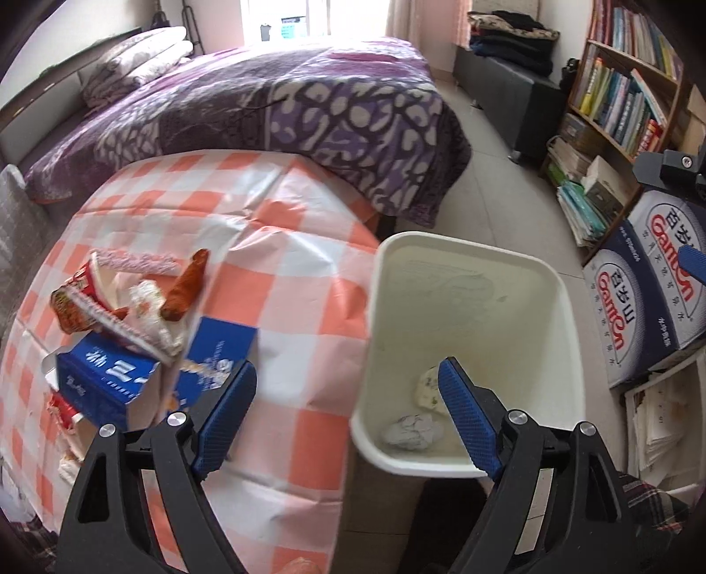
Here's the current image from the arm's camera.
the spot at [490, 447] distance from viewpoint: 6.4 cm.
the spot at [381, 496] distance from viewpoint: 33.6 cm.
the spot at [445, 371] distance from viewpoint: 10.8 cm.
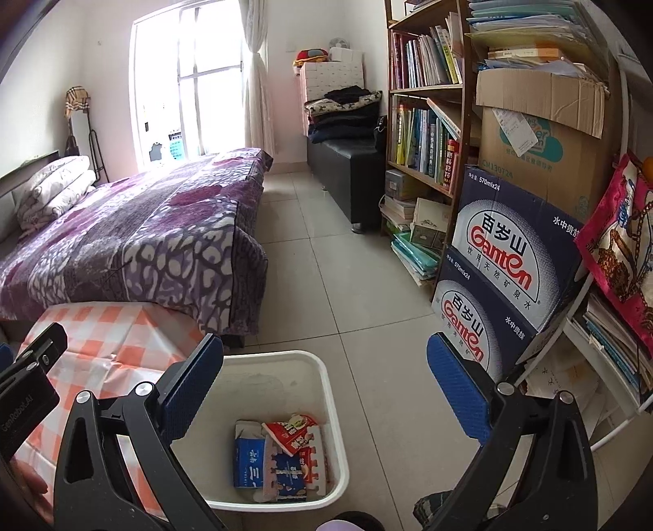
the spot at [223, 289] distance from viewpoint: 48.6 cm.
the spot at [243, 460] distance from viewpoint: 34.6 cm.
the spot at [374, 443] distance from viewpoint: 44.4 cm.
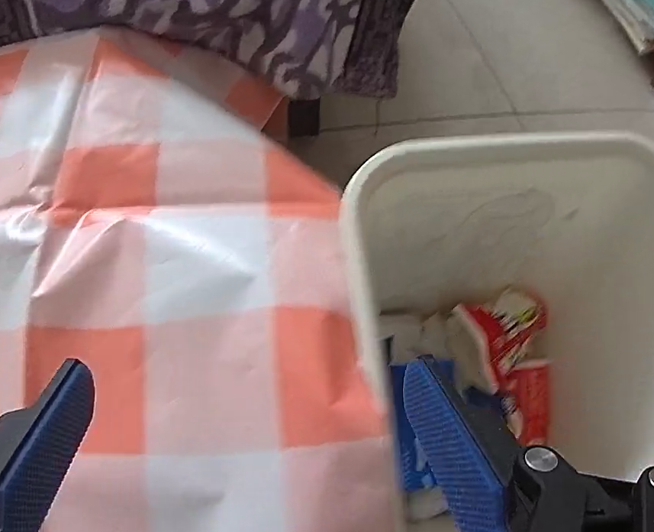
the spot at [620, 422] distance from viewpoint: 29.8 cm.
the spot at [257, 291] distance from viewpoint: 18.9 cm.
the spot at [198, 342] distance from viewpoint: 18.3 cm.
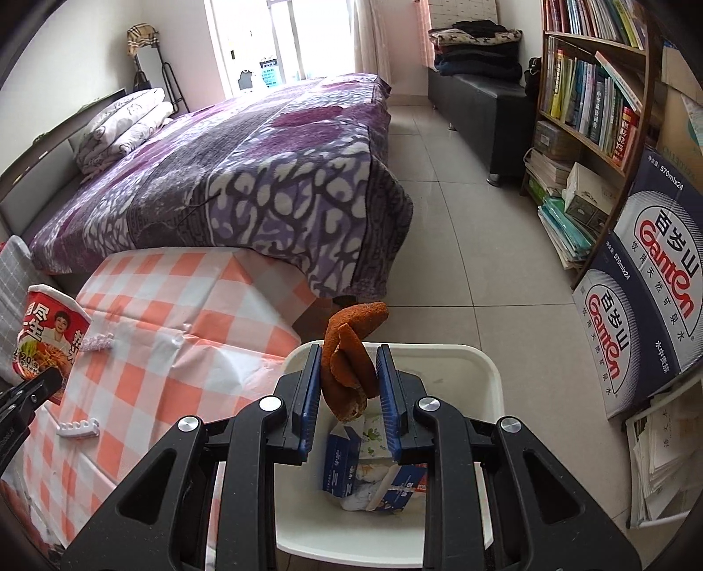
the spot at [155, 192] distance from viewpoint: 43.4 cm.
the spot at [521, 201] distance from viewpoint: 85.7 cm.
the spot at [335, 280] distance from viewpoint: 42.2 cm.
